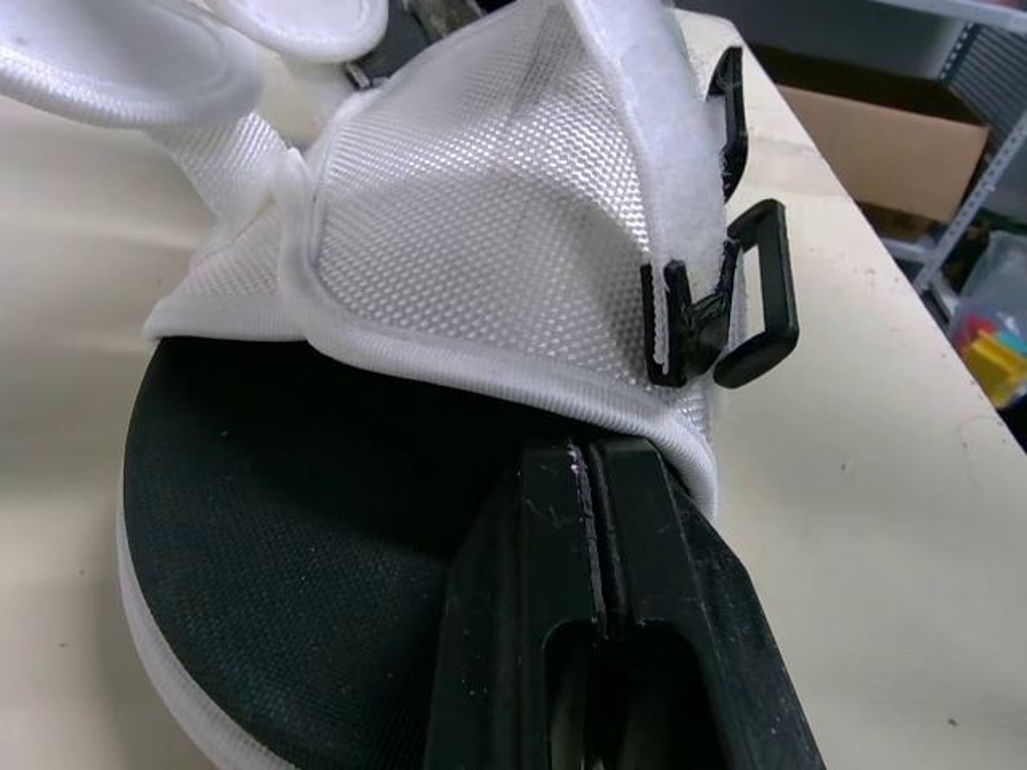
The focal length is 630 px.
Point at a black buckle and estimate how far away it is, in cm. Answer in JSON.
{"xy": [697, 324], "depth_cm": 8.5}
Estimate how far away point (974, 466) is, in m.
0.160
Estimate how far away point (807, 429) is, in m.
0.158
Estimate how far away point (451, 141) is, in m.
0.110
